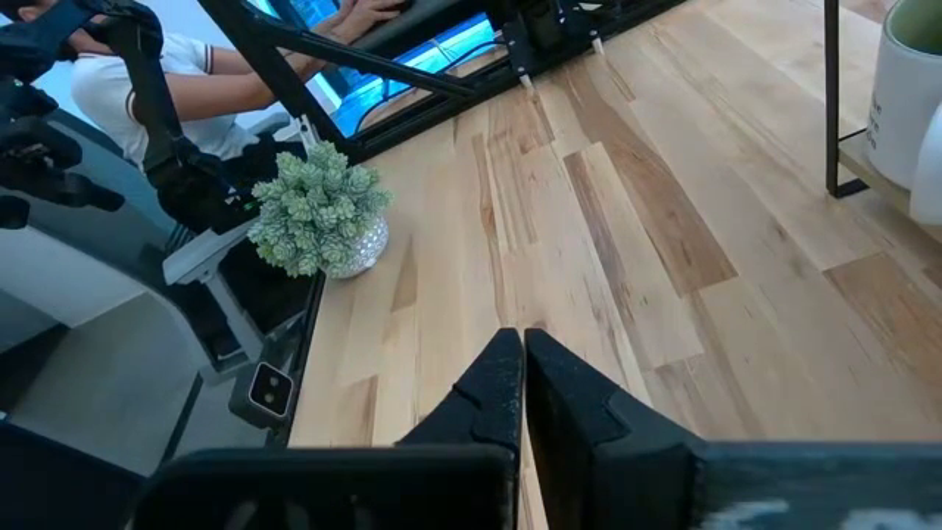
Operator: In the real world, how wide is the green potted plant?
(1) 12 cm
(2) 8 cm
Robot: 1
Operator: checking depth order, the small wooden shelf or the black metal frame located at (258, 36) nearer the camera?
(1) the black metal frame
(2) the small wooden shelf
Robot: 2
